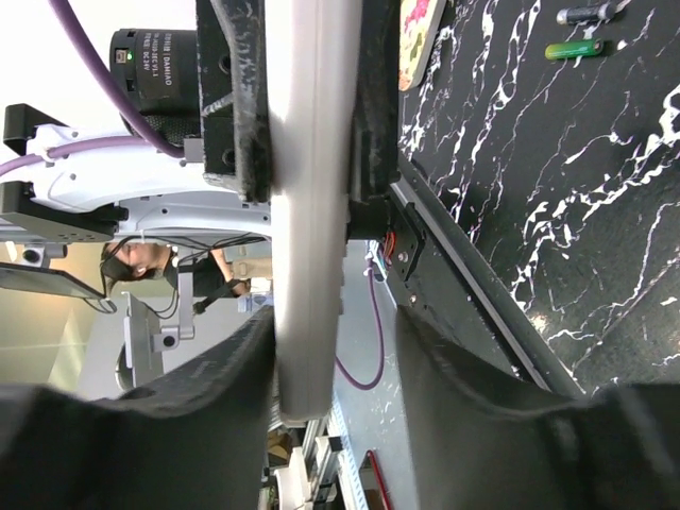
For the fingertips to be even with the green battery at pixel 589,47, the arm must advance twenty centimetres.
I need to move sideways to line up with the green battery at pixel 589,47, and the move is seventeen centimetres to the right.
